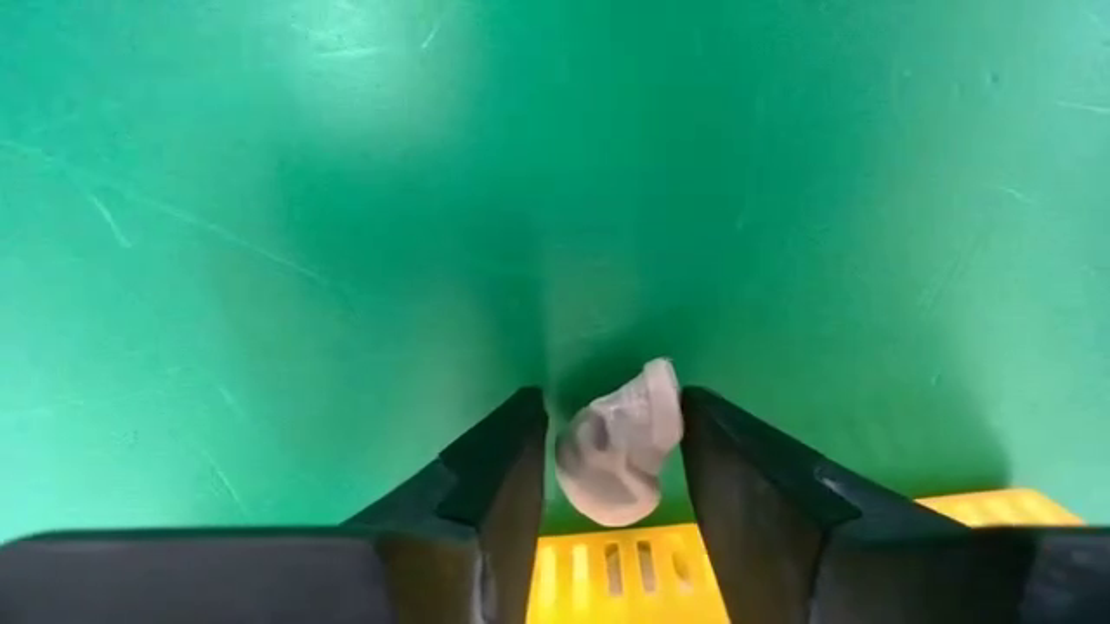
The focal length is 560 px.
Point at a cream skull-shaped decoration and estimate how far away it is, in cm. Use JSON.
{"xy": [618, 446], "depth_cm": 9.7}
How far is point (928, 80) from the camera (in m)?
0.08
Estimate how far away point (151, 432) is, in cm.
10.8
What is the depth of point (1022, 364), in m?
0.11
